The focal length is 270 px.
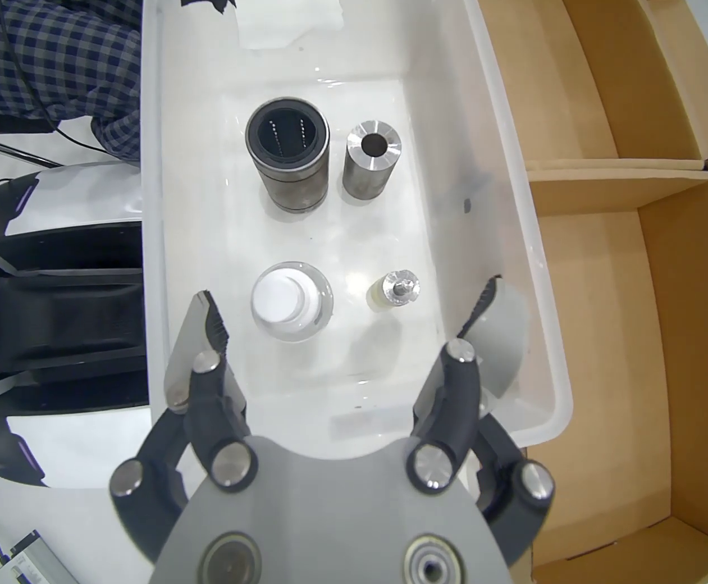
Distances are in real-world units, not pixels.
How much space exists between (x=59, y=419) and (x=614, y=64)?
0.875 meters

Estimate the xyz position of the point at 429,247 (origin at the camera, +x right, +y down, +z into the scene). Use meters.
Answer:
(0.064, -0.038, 0.232)

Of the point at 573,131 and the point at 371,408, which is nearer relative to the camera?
the point at 371,408

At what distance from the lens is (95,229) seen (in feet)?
1.394

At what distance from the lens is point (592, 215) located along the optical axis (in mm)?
247

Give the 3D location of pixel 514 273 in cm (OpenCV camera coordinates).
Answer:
(8.7, -1.0, 14.7)

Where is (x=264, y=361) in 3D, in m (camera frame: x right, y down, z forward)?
(-0.073, 0.055, 0.214)

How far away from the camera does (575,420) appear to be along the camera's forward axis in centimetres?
23.4

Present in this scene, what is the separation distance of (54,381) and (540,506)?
0.716 m

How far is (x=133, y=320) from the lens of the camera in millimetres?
496

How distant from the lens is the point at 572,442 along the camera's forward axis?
0.764 feet

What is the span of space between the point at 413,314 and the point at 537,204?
0.134m

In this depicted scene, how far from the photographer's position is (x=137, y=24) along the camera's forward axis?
343 mm

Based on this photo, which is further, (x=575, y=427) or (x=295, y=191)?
(x=575, y=427)

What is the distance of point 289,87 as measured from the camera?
0.747 ft

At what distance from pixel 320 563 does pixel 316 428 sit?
182 millimetres

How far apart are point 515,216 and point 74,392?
2.259 feet

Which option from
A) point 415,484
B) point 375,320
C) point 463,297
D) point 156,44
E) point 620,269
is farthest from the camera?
point 620,269

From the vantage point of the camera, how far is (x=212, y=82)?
0.211 meters

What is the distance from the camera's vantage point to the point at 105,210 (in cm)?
42.3

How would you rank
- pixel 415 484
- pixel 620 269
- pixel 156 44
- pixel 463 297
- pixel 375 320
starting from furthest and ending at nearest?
pixel 620 269
pixel 375 320
pixel 463 297
pixel 156 44
pixel 415 484

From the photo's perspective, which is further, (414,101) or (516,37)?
(516,37)

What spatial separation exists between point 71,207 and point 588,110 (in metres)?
0.753
